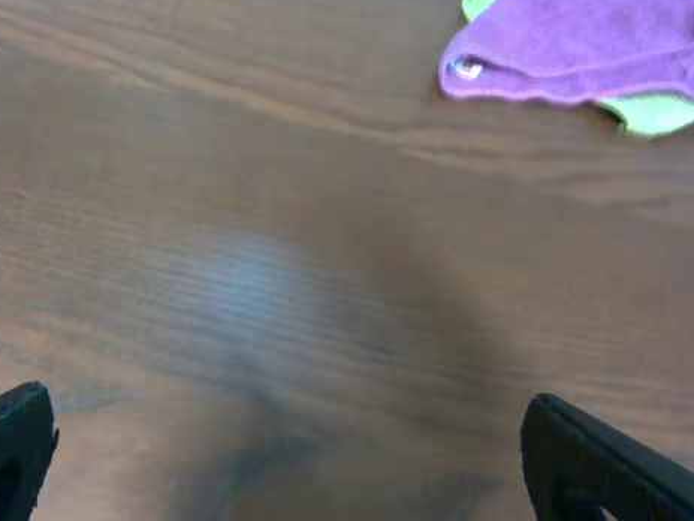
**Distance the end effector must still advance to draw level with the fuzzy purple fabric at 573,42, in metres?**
Approx. 0.328 m.

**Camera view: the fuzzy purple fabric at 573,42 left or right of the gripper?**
Right.

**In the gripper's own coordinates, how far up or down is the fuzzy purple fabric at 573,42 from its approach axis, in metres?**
0.062 m up.

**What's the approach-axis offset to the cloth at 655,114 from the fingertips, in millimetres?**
Approx. 288 mm.

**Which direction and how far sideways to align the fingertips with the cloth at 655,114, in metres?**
0.268 m to the right.

